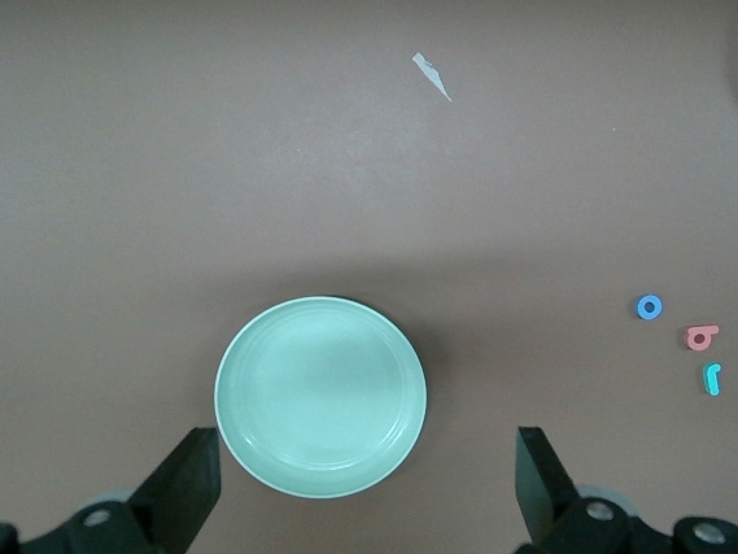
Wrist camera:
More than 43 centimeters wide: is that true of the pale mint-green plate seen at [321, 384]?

No

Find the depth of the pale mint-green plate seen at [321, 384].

About 492 millimeters

